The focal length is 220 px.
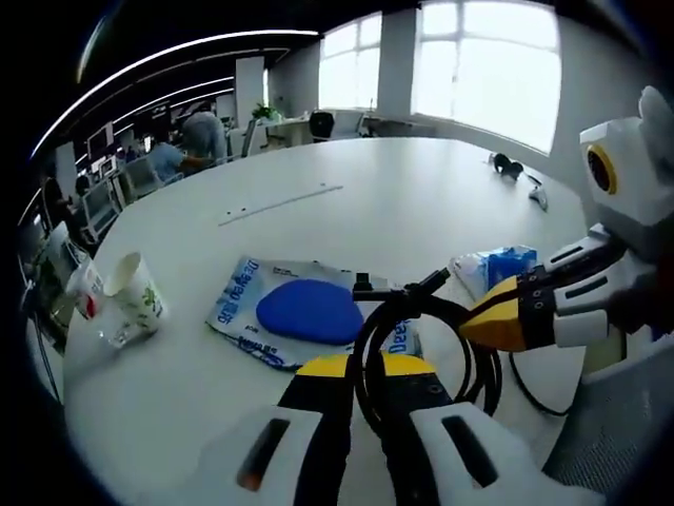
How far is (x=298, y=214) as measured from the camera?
1.290ft

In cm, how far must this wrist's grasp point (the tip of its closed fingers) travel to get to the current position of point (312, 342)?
8.6

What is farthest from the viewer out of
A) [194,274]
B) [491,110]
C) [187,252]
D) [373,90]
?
[373,90]

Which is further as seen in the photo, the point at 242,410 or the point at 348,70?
the point at 348,70

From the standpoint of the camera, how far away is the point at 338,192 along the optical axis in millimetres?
473

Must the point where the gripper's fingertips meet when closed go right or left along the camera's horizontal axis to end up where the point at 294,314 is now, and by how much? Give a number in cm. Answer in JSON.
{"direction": "left", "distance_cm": 6.1}

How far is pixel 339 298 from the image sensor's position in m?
0.228

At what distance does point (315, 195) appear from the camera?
46.2cm

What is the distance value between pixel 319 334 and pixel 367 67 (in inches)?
150.54

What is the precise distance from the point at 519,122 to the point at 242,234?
2426 millimetres

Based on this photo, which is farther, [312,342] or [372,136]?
[372,136]

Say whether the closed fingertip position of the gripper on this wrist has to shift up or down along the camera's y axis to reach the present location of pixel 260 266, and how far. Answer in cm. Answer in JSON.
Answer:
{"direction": "up", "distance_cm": 4.2}

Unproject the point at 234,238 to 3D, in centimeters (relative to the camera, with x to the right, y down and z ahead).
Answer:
(-20.7, -3.4, 32.9)

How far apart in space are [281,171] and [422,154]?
0.597 metres

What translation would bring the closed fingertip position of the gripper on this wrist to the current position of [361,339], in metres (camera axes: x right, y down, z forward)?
(0.004, -0.002, 0.004)

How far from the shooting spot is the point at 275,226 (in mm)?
361

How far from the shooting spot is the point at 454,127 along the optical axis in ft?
6.565

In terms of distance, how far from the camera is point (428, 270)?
0.936 ft

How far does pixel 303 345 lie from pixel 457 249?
0.262 meters

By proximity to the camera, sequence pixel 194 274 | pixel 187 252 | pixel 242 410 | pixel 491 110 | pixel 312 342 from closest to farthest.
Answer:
pixel 242 410 < pixel 312 342 < pixel 194 274 < pixel 187 252 < pixel 491 110

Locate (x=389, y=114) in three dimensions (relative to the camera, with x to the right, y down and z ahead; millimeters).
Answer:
(425, -2036, 2639)

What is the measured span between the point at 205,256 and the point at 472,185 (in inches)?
27.38

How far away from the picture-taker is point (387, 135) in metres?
2.489

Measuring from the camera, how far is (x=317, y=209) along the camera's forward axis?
16.13 inches

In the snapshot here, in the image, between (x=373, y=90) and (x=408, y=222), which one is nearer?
(x=408, y=222)

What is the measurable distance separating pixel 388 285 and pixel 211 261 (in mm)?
258

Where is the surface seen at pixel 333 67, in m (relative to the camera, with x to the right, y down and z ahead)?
(-0.472, -3.522, 2.960)
